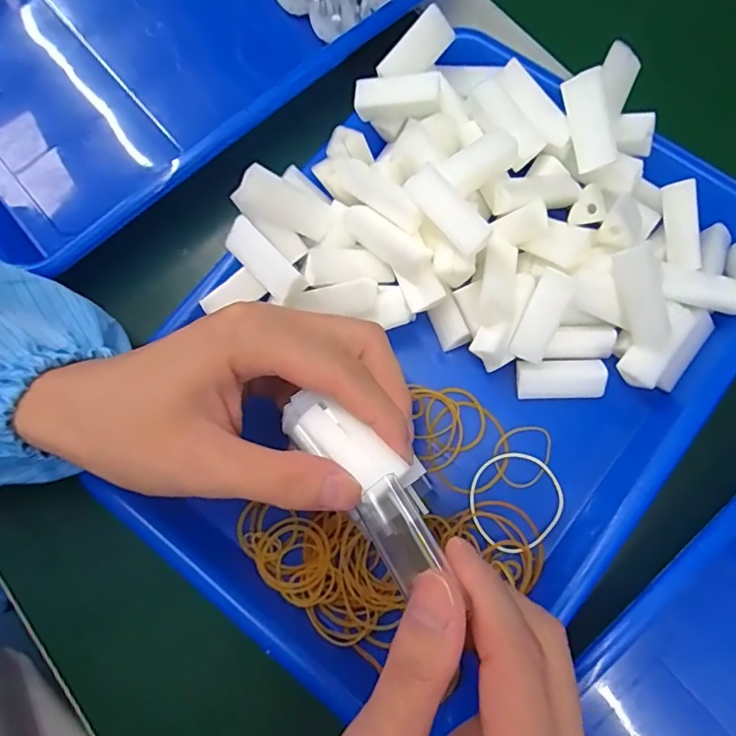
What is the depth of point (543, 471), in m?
0.272
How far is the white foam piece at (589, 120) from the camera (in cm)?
27.2
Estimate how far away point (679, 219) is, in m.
0.276
